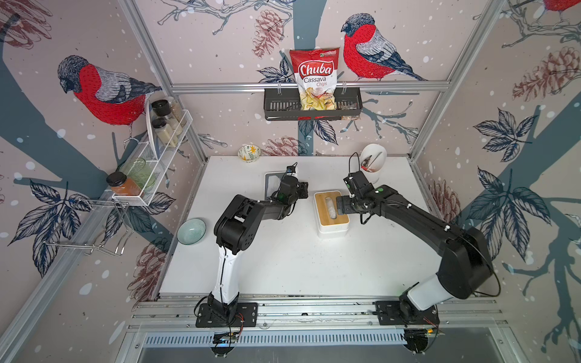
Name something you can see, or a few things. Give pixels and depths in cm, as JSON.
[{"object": "red Chuba chips bag", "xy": [316, 70], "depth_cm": 81.1}, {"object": "orange jar black lid", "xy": [120, 184], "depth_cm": 60.0}, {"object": "floral ceramic bowl", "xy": [248, 153], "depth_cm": 122.3}, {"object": "aluminium base rail", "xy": [173, 313], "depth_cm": 75.7}, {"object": "pale green bowl", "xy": [191, 230], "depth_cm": 92.2}, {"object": "chrome wire rack", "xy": [105, 225], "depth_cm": 65.6}]
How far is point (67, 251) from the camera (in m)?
0.522
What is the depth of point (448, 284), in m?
0.468
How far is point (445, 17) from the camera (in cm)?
78.1
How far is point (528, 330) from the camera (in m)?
0.675
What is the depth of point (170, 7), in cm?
73.8
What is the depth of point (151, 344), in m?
0.699
